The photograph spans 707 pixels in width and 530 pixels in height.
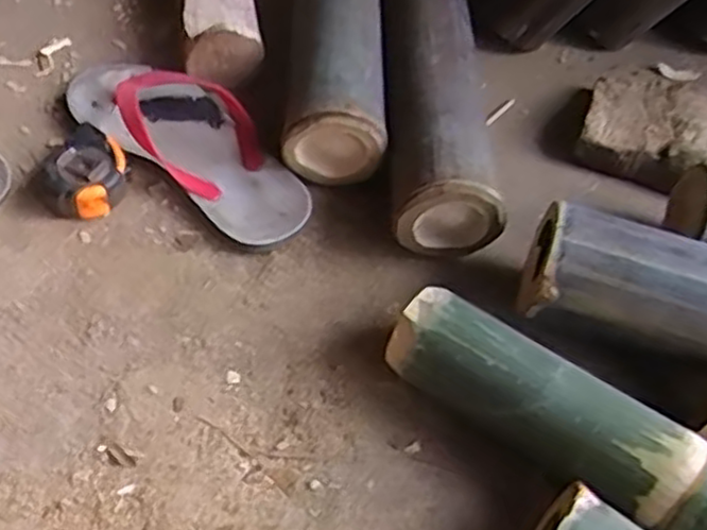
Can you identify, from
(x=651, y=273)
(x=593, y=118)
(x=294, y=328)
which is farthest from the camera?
(x=593, y=118)

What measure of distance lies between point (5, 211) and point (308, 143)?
0.764 ft

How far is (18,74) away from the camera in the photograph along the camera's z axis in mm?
629

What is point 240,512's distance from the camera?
1.440ft

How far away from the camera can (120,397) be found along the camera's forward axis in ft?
1.544

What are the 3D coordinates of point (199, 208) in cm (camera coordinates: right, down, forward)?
(-11.7, -4.2, 55.7)

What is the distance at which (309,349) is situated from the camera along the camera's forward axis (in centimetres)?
50.6

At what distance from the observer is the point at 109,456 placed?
44.8cm

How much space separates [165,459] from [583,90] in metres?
0.450

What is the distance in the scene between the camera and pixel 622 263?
0.462 m

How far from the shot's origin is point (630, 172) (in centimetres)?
59.5

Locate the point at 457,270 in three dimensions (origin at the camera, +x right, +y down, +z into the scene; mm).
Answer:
(73, 3, 556)

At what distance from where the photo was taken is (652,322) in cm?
46.6

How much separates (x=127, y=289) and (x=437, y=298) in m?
0.214

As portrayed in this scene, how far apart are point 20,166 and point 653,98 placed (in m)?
0.503

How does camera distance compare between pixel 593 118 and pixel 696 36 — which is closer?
pixel 593 118

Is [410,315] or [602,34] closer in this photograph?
[410,315]

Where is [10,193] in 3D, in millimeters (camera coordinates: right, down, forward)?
(-261, -54, 548)

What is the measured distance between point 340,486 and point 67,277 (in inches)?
9.32

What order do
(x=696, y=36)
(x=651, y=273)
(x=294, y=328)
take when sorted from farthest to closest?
(x=696, y=36) → (x=294, y=328) → (x=651, y=273)

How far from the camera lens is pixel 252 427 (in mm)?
473

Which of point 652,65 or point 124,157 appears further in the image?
point 652,65

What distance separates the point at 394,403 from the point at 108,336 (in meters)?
0.193
